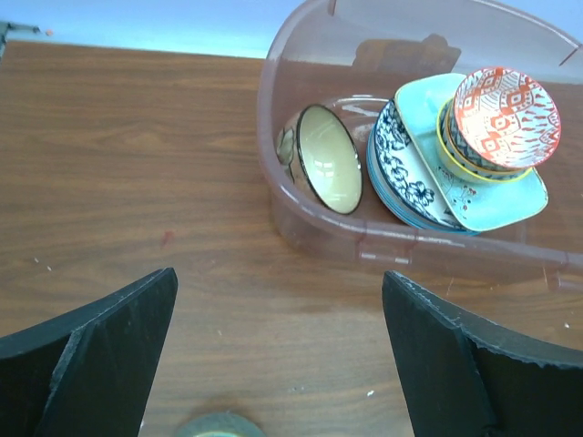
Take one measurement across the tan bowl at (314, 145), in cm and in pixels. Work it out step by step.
Actual size ≈ 12.9 cm
Edges: (292, 118), (357, 206)
Size in the image = √((357 - 292)² + (206 - 118)²) = 109 px
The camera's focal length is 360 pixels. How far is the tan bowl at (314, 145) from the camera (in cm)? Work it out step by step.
Depth = focal length · actual size / size in the image = 360 · 12.9 / 109 = 42.6 cm
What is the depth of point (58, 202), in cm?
40.6
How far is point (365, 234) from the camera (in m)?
0.28
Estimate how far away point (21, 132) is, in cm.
43.4
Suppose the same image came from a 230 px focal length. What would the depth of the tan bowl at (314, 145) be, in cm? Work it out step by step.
Depth = focal length · actual size / size in the image = 230 · 12.9 / 109 = 27.2 cm
